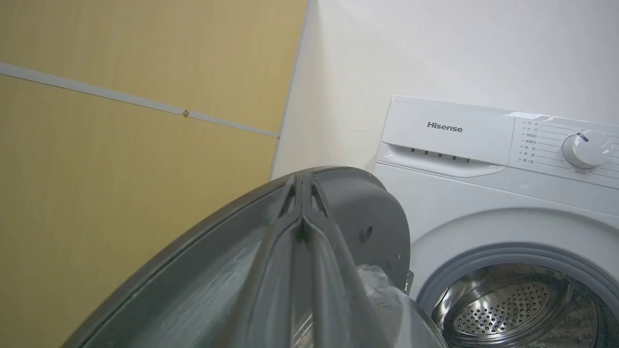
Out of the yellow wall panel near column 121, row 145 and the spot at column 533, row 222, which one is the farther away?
The yellow wall panel near column 121, row 145
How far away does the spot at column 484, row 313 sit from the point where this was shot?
26 inches
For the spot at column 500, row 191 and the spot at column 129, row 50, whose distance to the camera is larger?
The spot at column 129, row 50
